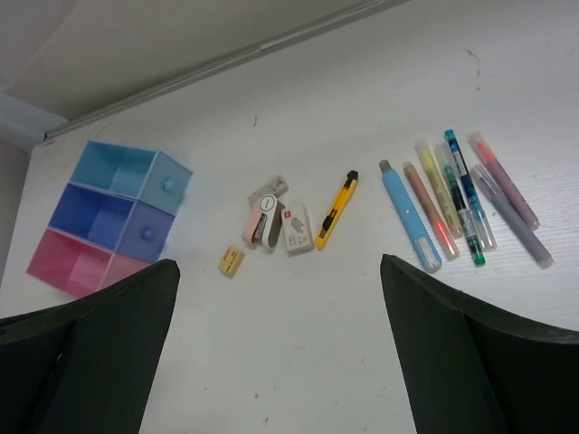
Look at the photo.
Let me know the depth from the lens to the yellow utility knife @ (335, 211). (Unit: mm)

432 millimetres.

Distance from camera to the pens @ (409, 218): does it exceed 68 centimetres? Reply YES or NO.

NO.

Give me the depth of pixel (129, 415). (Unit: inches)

4.1 inches.

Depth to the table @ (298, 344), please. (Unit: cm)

40.3 centimetres.

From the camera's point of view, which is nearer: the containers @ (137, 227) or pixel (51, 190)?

The containers @ (137, 227).

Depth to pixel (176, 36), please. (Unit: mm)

589 millimetres.

